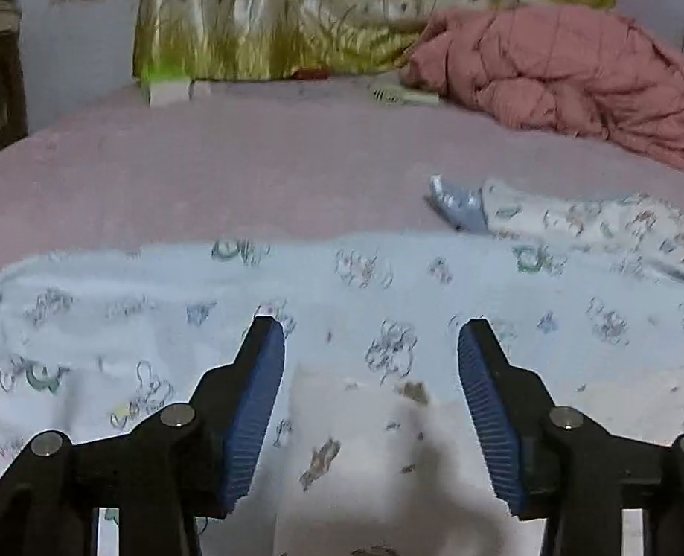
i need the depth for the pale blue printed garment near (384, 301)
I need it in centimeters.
36.0
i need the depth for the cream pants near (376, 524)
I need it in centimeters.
16.3
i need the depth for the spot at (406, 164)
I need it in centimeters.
65.2
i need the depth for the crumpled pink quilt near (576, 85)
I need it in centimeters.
87.9
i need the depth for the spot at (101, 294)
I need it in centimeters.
31.0
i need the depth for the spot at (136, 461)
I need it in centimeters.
6.8
